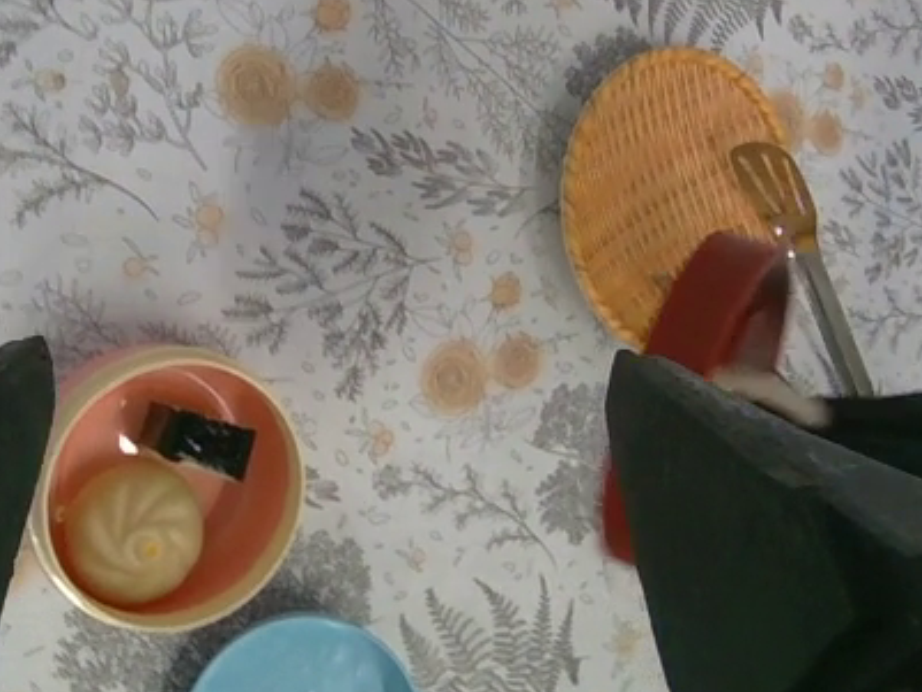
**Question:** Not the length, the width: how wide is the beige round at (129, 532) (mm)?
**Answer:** 56 millimetres

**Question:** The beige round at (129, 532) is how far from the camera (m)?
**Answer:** 0.404 metres

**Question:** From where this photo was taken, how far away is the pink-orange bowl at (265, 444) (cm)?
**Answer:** 43.4 centimetres

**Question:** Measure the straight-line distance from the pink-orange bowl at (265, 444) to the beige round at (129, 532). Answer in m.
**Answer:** 0.068 metres

